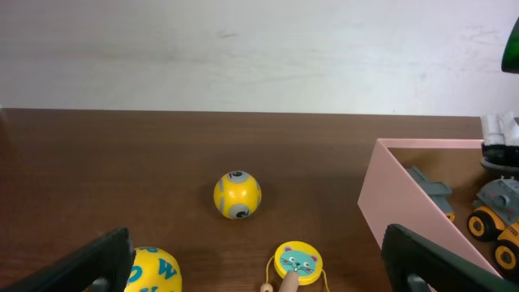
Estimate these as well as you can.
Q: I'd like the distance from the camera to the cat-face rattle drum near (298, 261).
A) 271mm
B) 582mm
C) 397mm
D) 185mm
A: A
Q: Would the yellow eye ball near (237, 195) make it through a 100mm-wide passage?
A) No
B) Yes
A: B
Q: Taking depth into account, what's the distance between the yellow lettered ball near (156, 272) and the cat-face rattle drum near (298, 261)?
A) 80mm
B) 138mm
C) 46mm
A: B
